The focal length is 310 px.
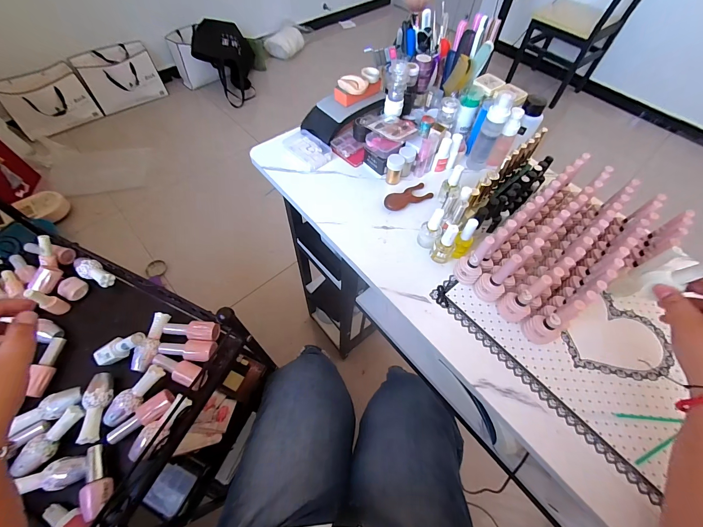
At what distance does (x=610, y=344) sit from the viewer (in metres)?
0.53

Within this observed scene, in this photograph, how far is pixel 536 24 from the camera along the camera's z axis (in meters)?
1.83

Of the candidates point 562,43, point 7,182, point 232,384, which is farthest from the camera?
point 562,43

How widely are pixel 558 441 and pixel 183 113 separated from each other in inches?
89.39

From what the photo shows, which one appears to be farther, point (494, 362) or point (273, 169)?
point (273, 169)

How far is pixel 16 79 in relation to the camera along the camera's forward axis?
1.47 meters

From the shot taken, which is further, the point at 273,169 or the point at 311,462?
the point at 273,169

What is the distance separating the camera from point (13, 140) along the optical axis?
152.2 centimetres

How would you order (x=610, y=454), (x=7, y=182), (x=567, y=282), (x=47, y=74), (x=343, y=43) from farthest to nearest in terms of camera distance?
(x=343, y=43) > (x=47, y=74) > (x=7, y=182) > (x=567, y=282) > (x=610, y=454)

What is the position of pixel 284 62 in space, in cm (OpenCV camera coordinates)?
(-47.6, -143.6, 217.5)

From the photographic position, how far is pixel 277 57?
7.013 feet

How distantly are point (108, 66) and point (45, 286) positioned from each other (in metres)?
1.71

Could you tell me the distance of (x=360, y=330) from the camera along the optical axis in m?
1.05

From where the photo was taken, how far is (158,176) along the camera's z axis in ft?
4.87

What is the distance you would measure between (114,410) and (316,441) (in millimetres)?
307

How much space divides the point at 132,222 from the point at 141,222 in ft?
0.14

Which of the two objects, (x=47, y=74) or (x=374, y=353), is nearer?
(x=374, y=353)

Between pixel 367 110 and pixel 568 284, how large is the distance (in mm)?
451

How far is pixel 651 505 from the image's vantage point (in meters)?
0.33

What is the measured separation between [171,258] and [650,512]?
4.898ft

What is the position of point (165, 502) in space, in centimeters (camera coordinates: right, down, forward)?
(-34.7, 44.6, 56.8)

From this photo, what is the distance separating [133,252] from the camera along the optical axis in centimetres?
128.8

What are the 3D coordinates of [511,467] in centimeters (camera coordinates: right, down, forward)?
(25.9, 32.8, 49.2)
